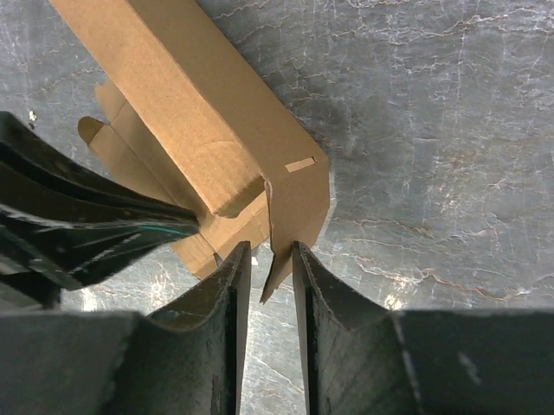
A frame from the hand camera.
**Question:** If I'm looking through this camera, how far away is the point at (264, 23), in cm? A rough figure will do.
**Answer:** Maybe 19 centimeters.

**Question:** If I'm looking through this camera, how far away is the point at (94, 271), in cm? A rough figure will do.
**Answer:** Maybe 21 centimeters.

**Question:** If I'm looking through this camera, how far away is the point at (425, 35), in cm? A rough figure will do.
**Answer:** Maybe 16 centimeters.

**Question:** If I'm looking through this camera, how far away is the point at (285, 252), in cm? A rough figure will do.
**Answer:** Maybe 15 centimeters.

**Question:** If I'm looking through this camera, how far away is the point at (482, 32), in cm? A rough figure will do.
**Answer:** Maybe 16 centimeters.

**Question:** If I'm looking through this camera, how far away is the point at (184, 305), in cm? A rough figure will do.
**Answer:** Maybe 8 centimeters.

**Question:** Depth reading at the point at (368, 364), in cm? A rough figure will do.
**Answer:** I'd say 4 centimeters.

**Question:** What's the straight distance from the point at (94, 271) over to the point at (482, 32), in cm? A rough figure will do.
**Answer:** Just about 24 centimeters.

